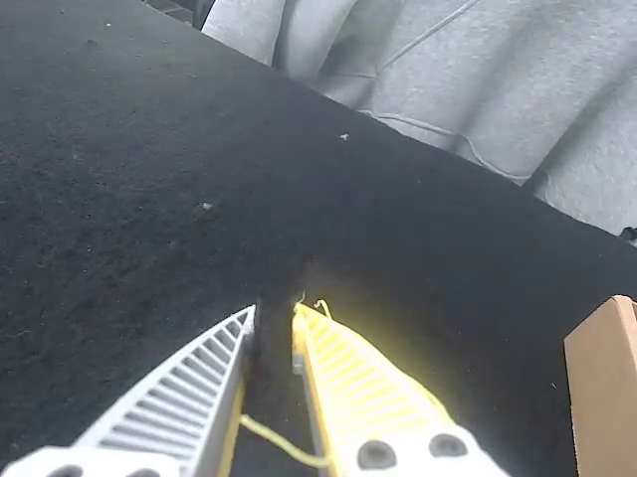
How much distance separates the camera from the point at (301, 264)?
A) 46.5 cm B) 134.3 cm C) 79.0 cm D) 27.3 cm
D)
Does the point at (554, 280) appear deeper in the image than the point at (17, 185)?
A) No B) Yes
B)
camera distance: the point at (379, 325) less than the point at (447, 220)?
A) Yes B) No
A)
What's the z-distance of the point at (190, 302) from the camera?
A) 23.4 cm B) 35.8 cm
A)
